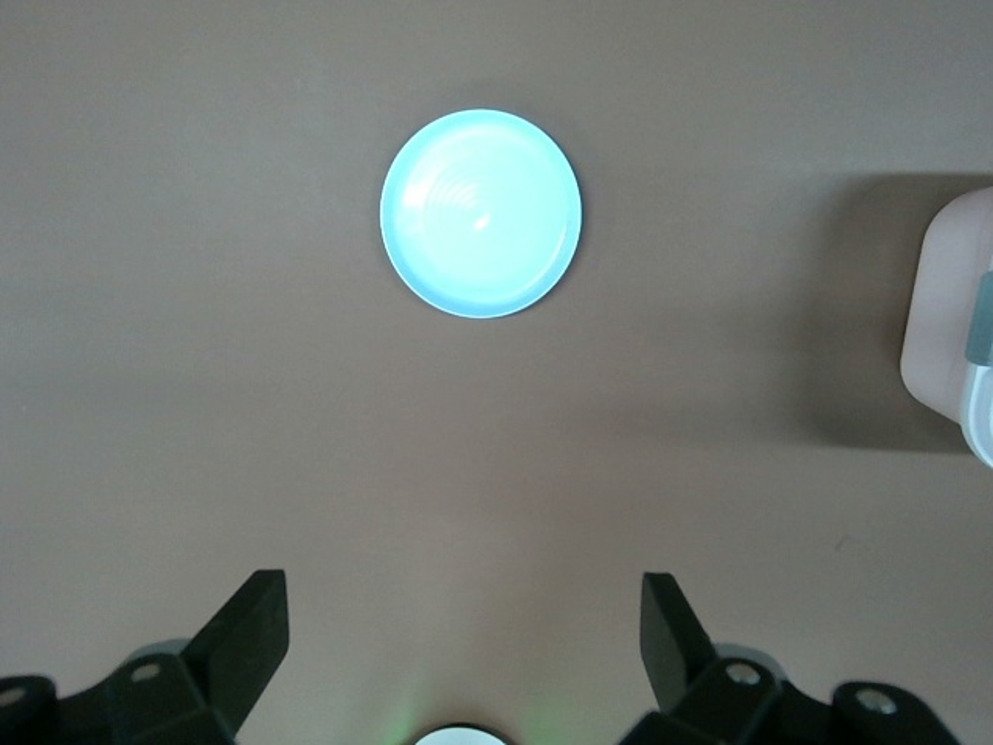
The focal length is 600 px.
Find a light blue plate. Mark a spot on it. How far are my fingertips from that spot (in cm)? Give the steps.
Where the fingertips would meet: at (463, 606), depth ~ 16.4 cm
Light blue plate: at (481, 208), depth ~ 56.5 cm
Forward = object depth - fingertip depth = 56.5 - 16.4 = 40.1 cm
Right of the fingertips ~ -0.8 cm
Down from the fingertips ~ -22.2 cm
Distance = sqrt(forward**2 + right**2 + down**2) = sqrt(40.1**2 + (-0.8)**2 + (-22.2)**2) = 45.8 cm
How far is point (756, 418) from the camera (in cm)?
59.1
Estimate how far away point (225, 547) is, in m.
0.669
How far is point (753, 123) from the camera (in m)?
0.534
